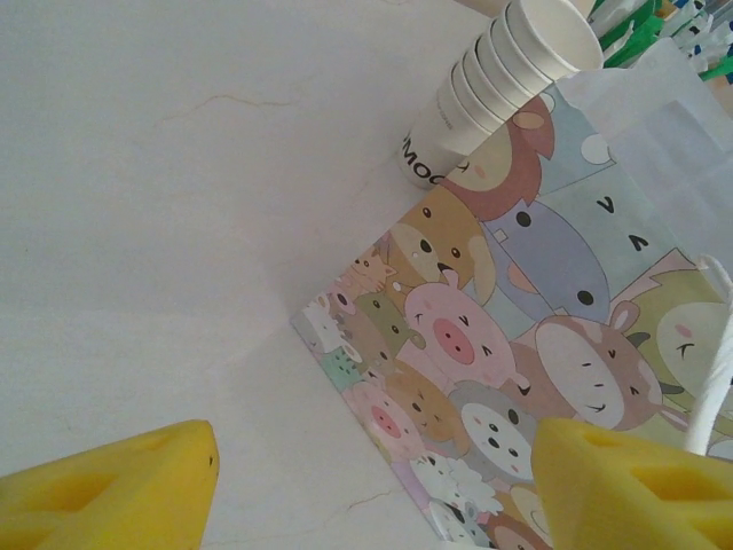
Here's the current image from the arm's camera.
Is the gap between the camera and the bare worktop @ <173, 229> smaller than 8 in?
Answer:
nope
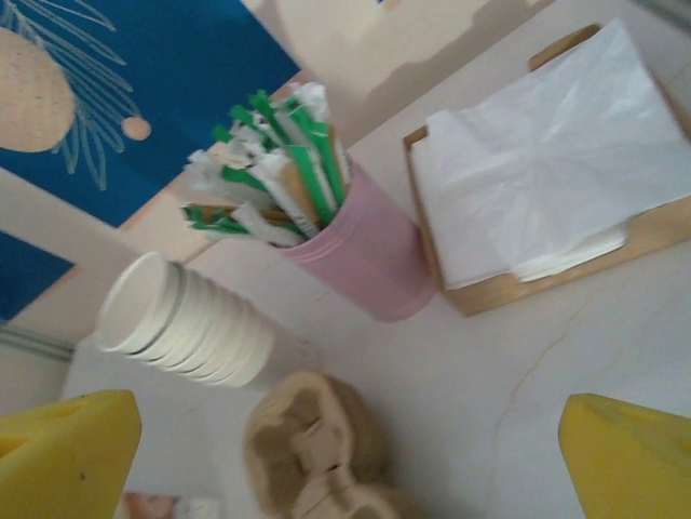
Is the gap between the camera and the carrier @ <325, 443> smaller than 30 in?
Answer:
yep
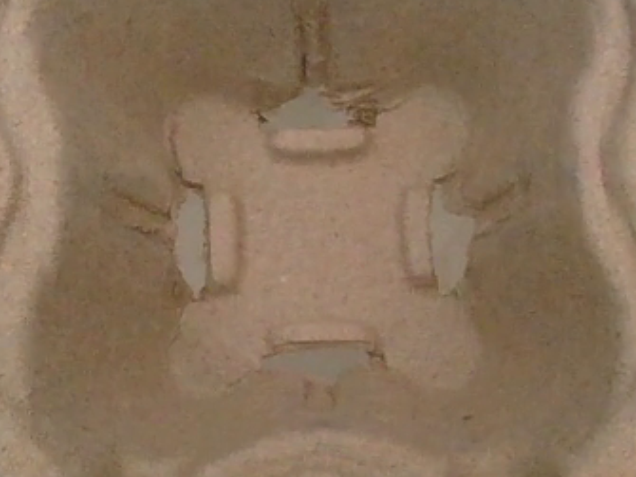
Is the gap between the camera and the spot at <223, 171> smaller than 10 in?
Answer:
yep
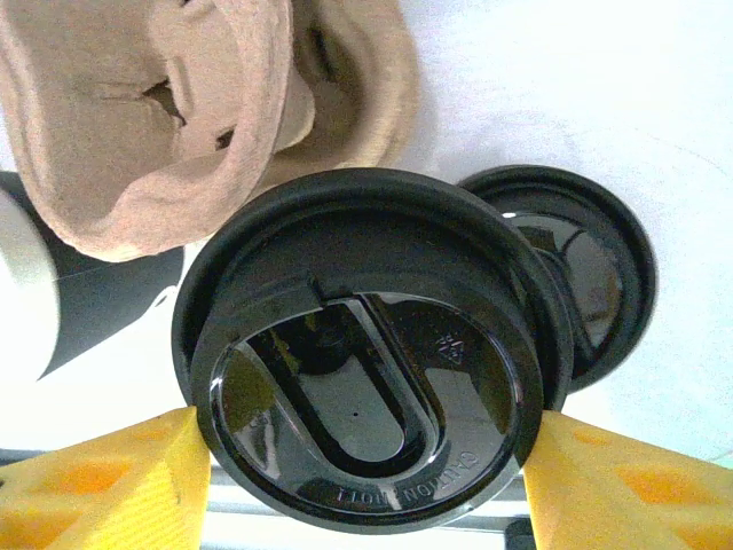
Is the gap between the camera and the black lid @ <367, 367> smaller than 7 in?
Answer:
yep
